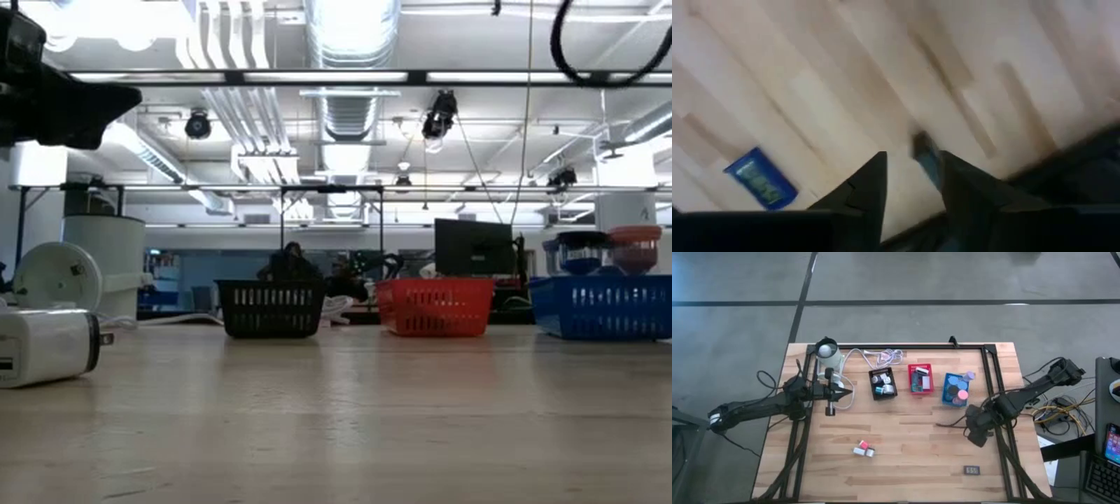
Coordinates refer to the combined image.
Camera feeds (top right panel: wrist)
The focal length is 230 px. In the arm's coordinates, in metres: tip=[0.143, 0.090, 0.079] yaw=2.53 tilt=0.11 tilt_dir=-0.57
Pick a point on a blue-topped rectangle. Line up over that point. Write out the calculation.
Blue-topped rectangle: pixel (760, 177)
Spot straight below the gripper: (919, 108)
Offset right in the image ~ -0.150 m
Offset up in the image ~ -0.071 m
Image right, in the arm's axes = (cos(yaw), sin(yaw)) = (cos(2.53), sin(2.53)) = (-0.819, 0.574)
Image up, in the arm's axes = (-sin(yaw), cos(yaw)) = (-0.574, -0.819)
Move = offset right * image right + offset up * image up = -0.150 * (-0.819, 0.574) + (-0.071) * (-0.574, -0.819) = (0.164, -0.028) m
Goal = tip + move = (0.143, 0.090) + (0.164, -0.028) = (0.307, 0.062) m
Distance to move = sqrt(0.164**2 + (-0.028)**2) = 0.166 m
Lined up already (within 0.02 m)? 0.166 >= 0.02, so no
